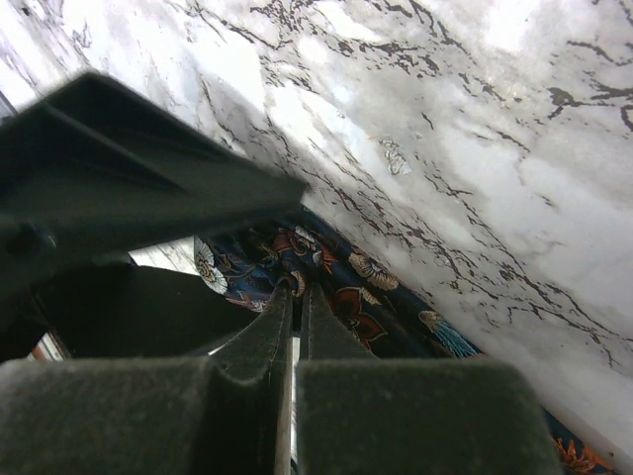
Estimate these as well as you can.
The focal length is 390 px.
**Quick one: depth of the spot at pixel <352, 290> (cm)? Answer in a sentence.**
Looking through the camera, the spot at pixel <352, 290> is about 13.4 cm away.

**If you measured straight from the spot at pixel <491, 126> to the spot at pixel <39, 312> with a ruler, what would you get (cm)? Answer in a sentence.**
In the real scene, the spot at pixel <491, 126> and the spot at pixel <39, 312> are separated by 15.9 cm, point to point.

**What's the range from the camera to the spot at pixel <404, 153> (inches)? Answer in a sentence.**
Looking through the camera, the spot at pixel <404, 153> is about 4.1 in away.

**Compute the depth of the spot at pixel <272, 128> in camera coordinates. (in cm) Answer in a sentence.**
The spot at pixel <272, 128> is at a depth of 13.9 cm.

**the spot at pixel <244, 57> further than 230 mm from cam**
No.

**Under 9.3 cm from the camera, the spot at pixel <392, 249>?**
No.

